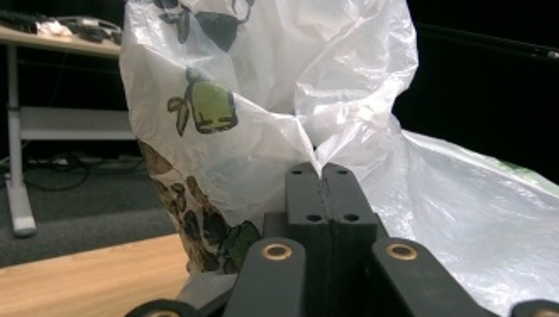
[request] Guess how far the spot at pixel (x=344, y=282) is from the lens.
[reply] Roughly 3.2 inches
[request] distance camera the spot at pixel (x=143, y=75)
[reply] Roughly 4.8 inches
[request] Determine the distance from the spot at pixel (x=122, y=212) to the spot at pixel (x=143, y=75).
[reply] Roughly 65.7 inches
